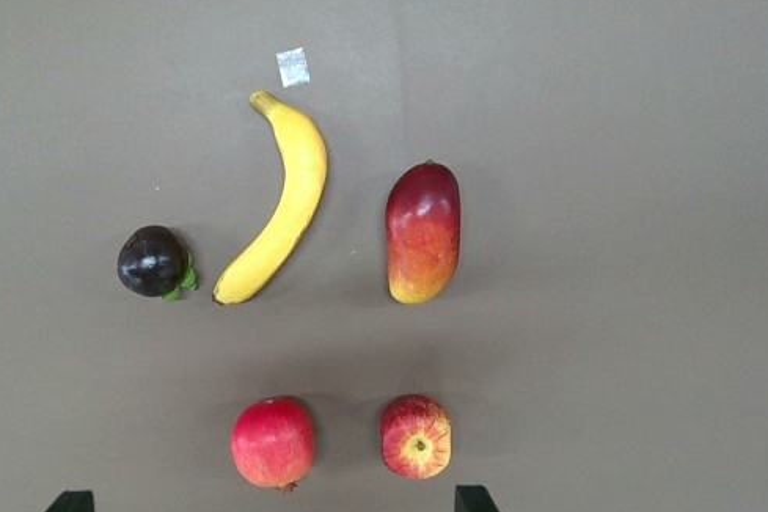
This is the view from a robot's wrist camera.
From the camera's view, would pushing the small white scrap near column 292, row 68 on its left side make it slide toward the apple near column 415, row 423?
yes
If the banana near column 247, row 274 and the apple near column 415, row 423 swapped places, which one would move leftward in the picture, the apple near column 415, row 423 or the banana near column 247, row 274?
the apple
